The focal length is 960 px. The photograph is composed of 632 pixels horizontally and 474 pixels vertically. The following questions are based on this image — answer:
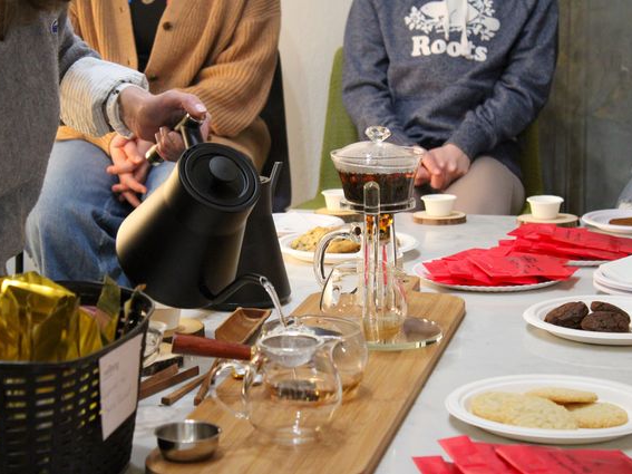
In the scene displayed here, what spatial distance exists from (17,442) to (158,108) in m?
0.81

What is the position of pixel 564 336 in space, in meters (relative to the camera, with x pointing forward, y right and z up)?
(1.20, 0.31, -0.12)

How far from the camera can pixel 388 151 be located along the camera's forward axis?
132 centimetres

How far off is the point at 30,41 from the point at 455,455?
785 millimetres

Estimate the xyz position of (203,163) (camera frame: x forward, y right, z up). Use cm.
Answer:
(113, -13, 9)

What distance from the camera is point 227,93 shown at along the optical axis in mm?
2842

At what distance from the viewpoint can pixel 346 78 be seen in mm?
3171

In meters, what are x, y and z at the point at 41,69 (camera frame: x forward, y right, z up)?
(1.28, -0.37, 0.22)

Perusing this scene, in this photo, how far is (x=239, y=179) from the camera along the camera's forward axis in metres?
1.13

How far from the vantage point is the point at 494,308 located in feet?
4.57

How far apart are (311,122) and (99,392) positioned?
9.60ft

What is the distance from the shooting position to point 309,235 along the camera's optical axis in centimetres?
180

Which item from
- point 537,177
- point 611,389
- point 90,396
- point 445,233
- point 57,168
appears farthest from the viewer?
point 537,177

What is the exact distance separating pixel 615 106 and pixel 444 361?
8.06 ft

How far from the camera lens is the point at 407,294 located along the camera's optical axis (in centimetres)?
141

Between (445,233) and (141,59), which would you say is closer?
(445,233)

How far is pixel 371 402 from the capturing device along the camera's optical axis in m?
0.99

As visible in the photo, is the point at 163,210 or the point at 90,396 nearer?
the point at 90,396

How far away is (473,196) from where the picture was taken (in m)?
2.82

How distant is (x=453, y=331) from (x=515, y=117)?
1821 mm

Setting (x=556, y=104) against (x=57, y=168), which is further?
(x=556, y=104)

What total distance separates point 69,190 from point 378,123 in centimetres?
99

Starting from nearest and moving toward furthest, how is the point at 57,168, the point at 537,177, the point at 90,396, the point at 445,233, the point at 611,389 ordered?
the point at 90,396, the point at 611,389, the point at 445,233, the point at 57,168, the point at 537,177
